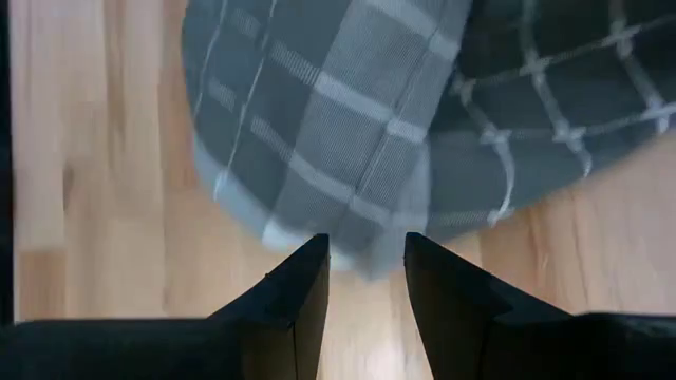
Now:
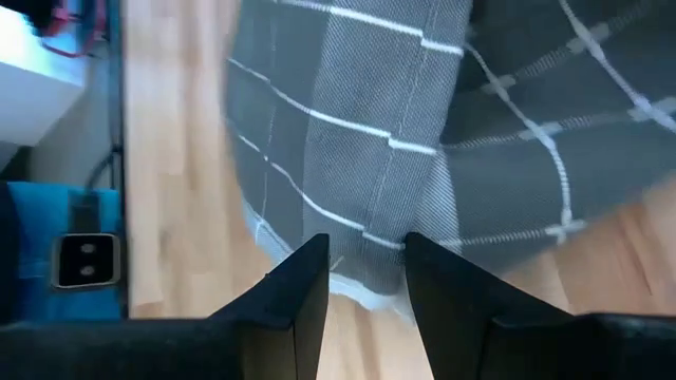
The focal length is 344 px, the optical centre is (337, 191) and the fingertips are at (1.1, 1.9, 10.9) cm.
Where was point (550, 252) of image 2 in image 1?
[479, 230]
